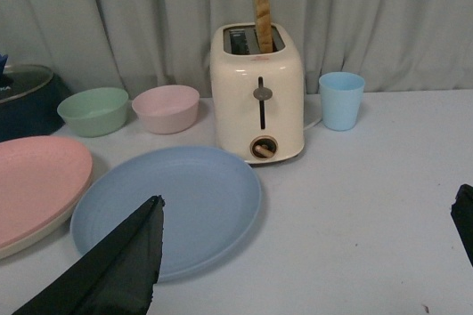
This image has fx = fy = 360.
Measure the sideways offset of the cream plate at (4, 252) from the jaws. Use a full sentence.
The TCP must translate sideways to align with the cream plate, by 296 mm left.

Tell me the sideways distance I'd have to cover to line up with the cream toaster. Use a full sentence.
Measured sideways from the fingers, the position of the cream toaster is 20 mm left.

Give me the range from the camera to the cream plate. Use a full sentence.
From the lens, the cream plate is about 389 mm away.

What left-right shift would put the TCP in line with the bread slice? Use a full sentence.
Seen from the wrist camera, the bread slice is offset from the fingertips by 14 mm left.

tcp to the bread slice along the approach axis, how far
Use a full sentence.
Projected onto the approach axis, the distance from the fingertips to the bread slice comes to 436 mm.

How far away along the pointing direction is the cream toaster from the gripper fingertips? Use a full sentence.
The approach-axis offset between the TCP and the cream toaster is 345 mm.

